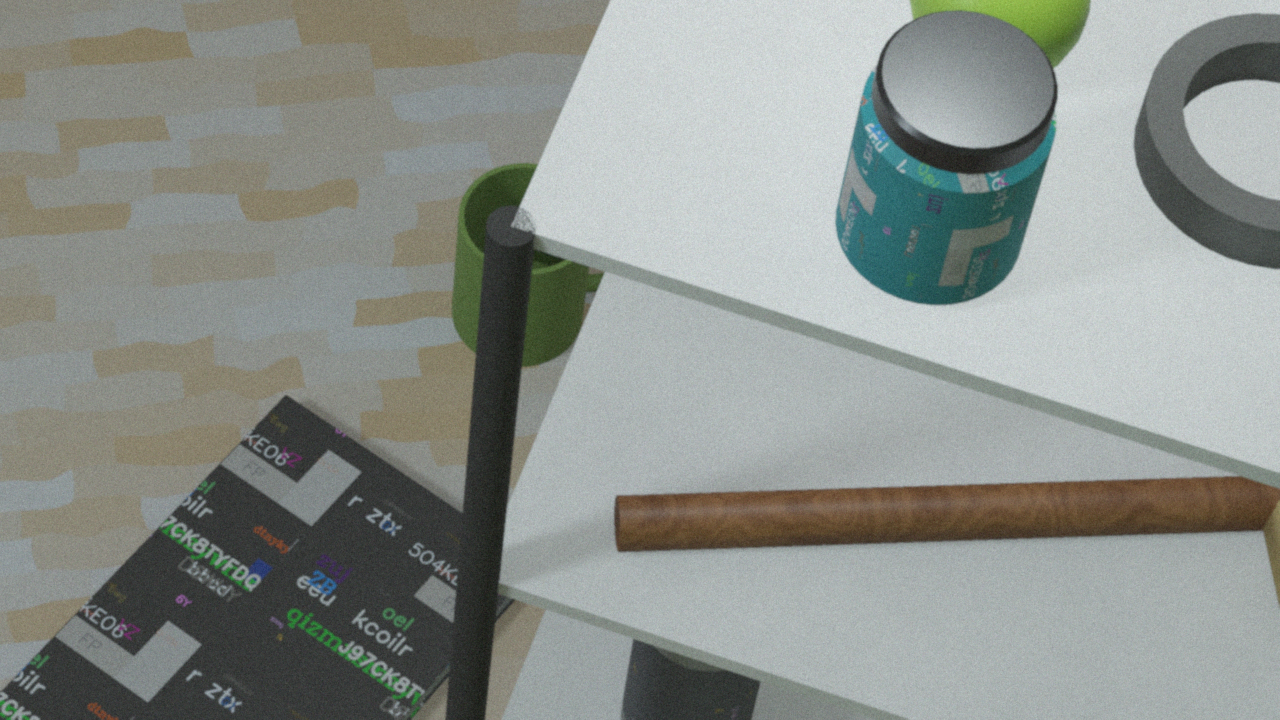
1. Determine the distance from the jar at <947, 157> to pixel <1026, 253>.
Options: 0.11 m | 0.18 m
0.11 m
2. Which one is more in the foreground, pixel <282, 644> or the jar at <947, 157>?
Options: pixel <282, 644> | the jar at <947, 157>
the jar at <947, 157>
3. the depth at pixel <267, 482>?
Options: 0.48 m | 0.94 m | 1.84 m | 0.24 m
1.84 m
